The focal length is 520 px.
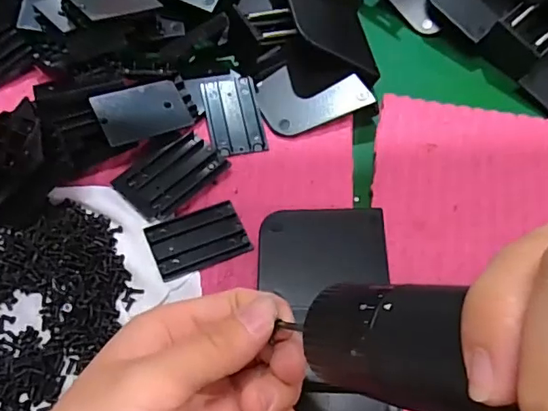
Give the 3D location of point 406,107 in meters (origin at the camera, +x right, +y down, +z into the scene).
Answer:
(0.091, -0.067, 0.364)

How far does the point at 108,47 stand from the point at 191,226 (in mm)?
138

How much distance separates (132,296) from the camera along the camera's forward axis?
11.17 inches

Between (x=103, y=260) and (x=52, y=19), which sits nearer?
(x=103, y=260)

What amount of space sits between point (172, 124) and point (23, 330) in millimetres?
147

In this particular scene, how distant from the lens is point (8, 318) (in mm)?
275

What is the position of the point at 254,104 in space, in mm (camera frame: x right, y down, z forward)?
(-13, -67, 347)

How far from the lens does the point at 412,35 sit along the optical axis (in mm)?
408

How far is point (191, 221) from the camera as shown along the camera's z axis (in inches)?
12.07

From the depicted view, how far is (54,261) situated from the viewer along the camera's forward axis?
0.285 metres

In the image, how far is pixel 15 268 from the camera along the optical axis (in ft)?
0.930

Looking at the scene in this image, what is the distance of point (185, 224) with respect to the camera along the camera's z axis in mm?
305

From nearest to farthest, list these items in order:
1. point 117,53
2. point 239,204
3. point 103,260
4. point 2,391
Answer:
point 2,391 → point 103,260 → point 239,204 → point 117,53

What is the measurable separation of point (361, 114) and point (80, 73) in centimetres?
18.7

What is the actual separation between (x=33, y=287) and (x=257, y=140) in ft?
0.520

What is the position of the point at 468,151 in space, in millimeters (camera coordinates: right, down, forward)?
(128, -36, 348)

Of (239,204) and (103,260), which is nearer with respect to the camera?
(103,260)

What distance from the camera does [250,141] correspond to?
13.28 inches

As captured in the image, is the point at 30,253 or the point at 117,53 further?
the point at 117,53

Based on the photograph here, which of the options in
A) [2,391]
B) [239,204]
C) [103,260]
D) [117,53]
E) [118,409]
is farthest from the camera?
[117,53]

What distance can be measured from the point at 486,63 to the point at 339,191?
17.0cm

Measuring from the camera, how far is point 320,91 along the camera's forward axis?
35.7cm

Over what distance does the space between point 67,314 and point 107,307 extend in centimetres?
2.0
